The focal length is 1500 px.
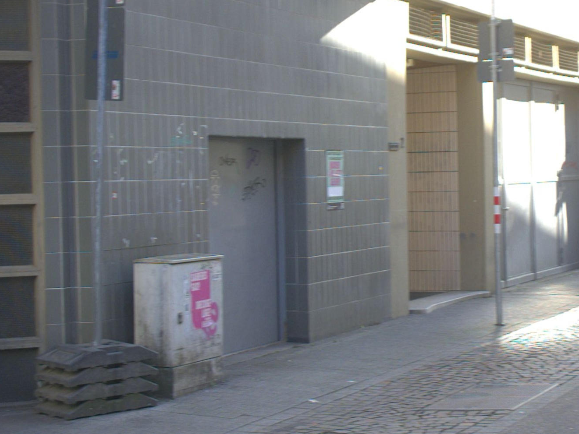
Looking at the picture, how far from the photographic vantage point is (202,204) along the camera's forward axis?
1208 centimetres

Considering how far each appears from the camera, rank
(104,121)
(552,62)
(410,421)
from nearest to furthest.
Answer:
(410,421) < (104,121) < (552,62)

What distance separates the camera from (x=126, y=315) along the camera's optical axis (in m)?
11.0

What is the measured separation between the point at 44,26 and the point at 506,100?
32.9 ft

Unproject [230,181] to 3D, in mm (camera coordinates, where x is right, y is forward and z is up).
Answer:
(-516, 13184, 314)

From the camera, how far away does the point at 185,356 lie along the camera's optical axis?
1092 centimetres

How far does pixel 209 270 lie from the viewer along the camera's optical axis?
444 inches

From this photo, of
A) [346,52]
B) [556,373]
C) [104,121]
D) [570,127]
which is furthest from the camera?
[570,127]

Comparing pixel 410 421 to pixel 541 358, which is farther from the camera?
pixel 541 358

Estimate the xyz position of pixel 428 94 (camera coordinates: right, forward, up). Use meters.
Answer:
(1.80, 19.39, 1.57)

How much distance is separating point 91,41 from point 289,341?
14.7 ft

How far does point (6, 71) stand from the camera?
34.8 feet

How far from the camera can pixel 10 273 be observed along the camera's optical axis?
1055cm

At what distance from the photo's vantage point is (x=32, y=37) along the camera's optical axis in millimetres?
10644

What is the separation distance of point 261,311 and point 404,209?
9.84ft

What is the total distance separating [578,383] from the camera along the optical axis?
37.3ft

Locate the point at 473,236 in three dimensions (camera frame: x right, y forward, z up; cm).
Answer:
(236, 1924, -24)

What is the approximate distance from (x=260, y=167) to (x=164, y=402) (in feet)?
11.8

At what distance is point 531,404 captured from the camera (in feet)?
34.1

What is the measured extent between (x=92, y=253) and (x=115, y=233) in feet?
0.71

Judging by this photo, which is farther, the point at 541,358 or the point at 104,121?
the point at 541,358

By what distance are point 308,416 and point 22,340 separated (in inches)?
83.1
